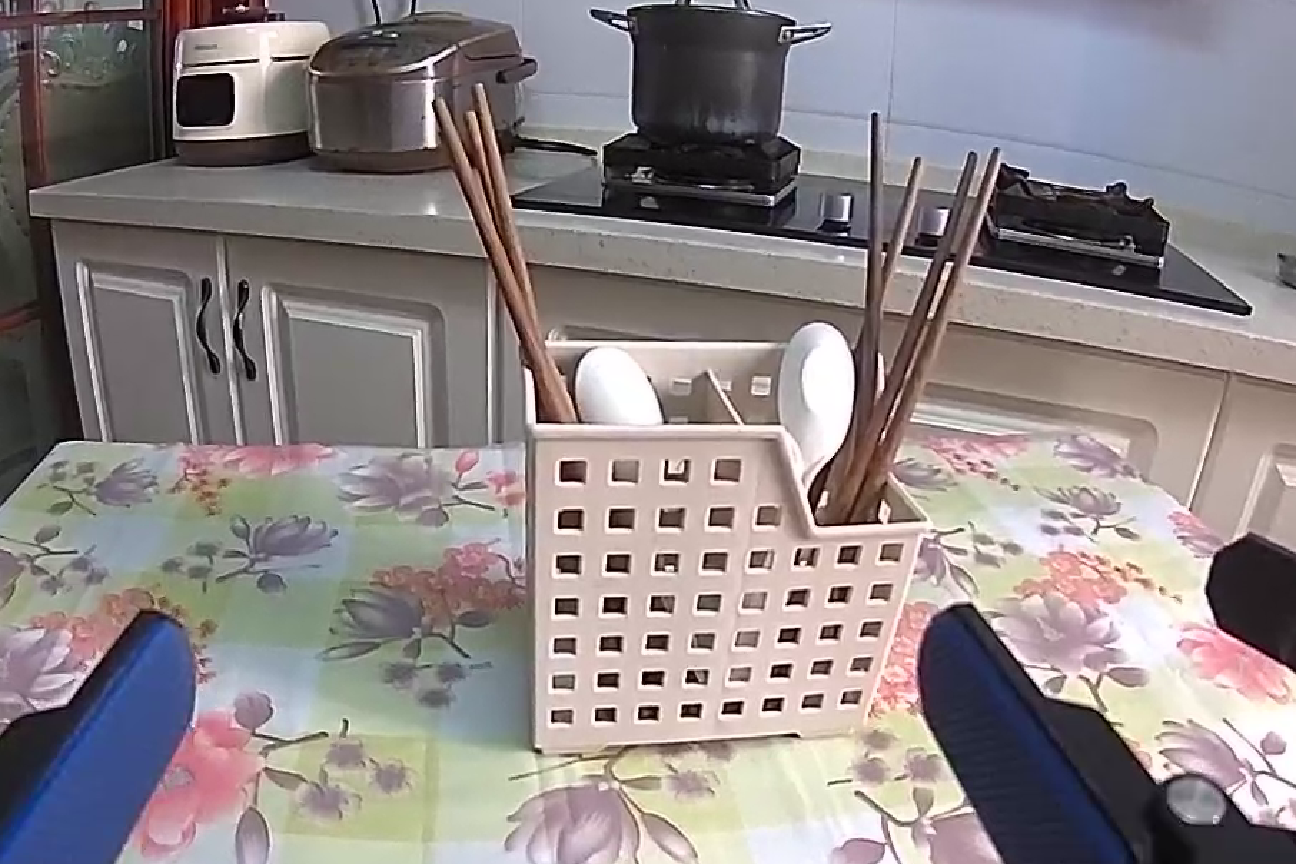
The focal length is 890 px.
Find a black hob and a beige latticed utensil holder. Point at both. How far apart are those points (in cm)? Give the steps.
Black hob: at (827, 208), depth ~ 84.5 cm
Beige latticed utensil holder: at (691, 602), depth ~ 30.4 cm
Gap in the image plane ~ 33.2 cm
Depth gap = 84.5 - 30.4 = 54.1 cm
Total distance = sqrt(gap in the image plane**2 + depth gap**2) = sqrt(33.2**2 + 54.1**2) = 63.5 cm
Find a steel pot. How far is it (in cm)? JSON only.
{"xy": [707, 66], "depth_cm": 96.2}
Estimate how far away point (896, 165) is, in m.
1.245
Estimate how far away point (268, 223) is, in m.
0.987
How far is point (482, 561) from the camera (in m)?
0.465
